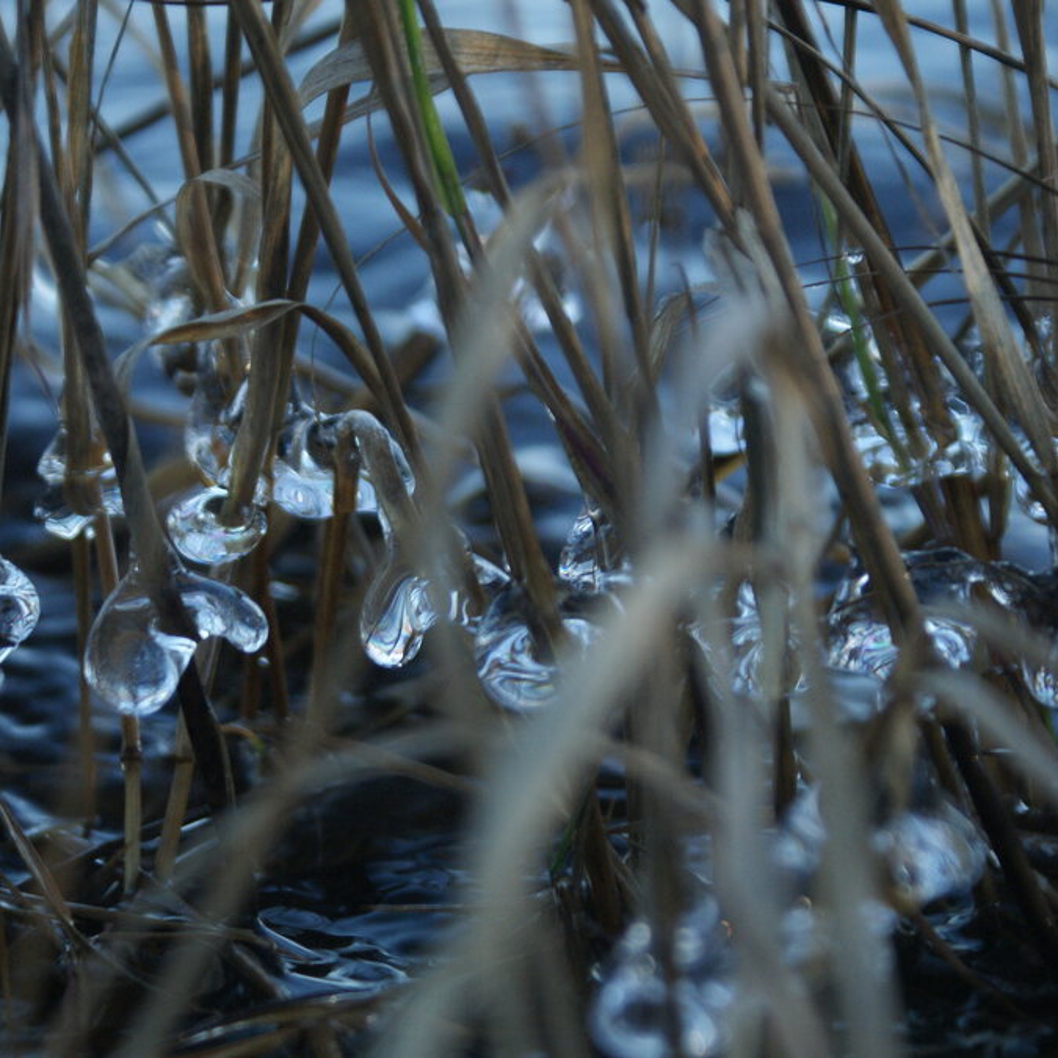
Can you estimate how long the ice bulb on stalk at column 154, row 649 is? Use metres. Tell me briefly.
Probably 0.032 m.
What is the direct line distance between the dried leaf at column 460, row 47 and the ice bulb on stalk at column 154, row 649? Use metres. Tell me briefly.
My estimate is 0.120 m.
